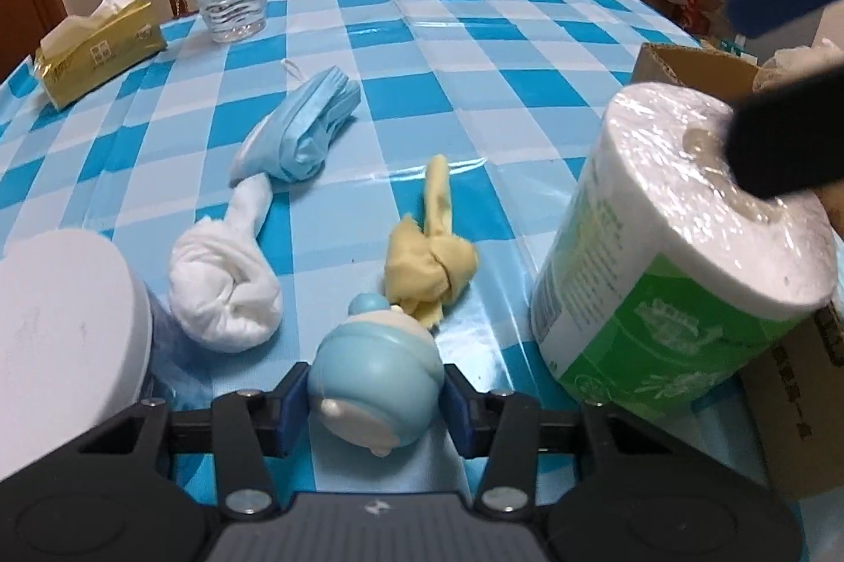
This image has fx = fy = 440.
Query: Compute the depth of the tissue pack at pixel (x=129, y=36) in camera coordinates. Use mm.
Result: Close to 340 mm.
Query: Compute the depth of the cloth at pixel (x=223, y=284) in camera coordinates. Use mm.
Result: Close to 172 mm.
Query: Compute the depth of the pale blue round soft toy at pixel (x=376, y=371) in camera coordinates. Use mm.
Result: Close to 122 mm.
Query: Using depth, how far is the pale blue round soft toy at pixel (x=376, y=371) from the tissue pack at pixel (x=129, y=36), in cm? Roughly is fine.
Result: They're about 42 cm apart.
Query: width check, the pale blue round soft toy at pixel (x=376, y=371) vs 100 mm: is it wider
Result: Nope.
